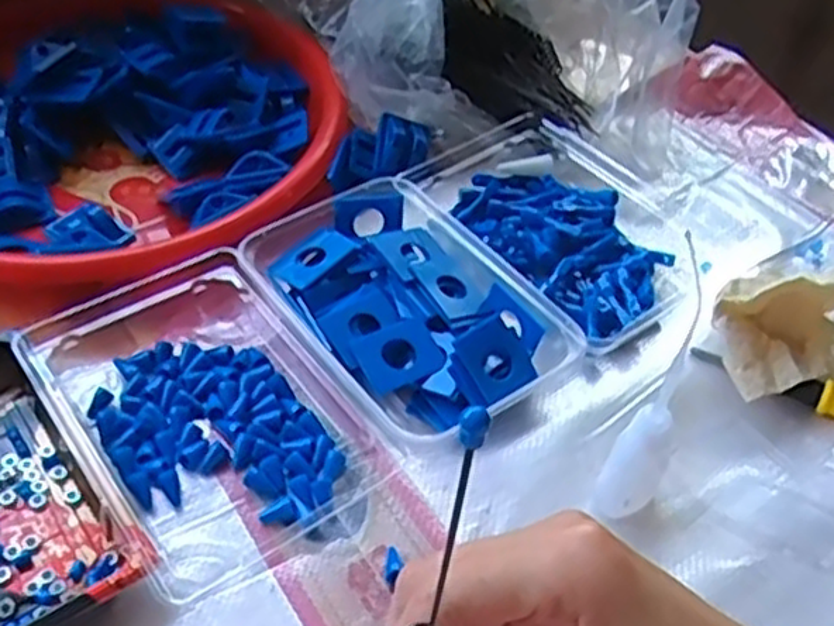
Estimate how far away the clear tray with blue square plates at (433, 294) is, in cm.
45.7
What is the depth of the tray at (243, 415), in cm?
42.0
